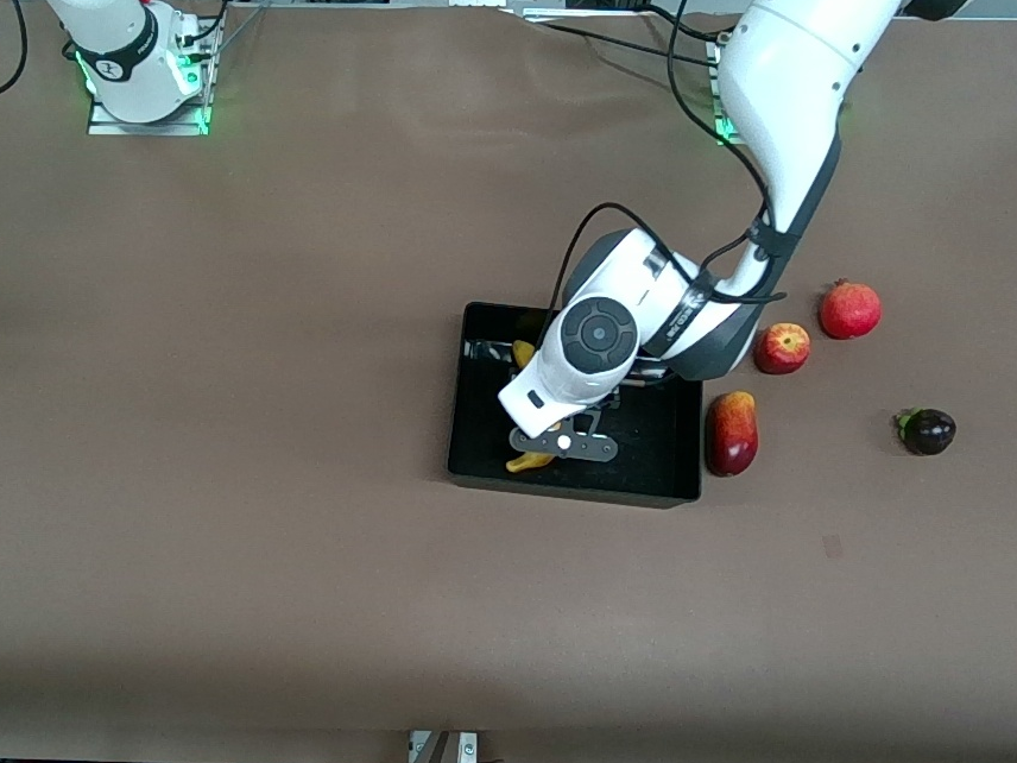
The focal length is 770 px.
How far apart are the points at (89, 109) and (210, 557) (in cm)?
77.7
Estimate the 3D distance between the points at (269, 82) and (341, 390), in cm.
56.2
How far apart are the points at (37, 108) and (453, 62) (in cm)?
68.8
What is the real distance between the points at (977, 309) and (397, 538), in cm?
92.3
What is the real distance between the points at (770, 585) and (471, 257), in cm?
63.0
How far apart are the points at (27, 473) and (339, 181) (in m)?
0.627
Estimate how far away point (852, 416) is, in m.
1.104
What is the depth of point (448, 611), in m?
1.019
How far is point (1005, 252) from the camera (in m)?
1.188
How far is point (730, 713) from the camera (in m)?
0.976
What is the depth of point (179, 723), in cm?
97.4
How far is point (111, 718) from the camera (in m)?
0.977
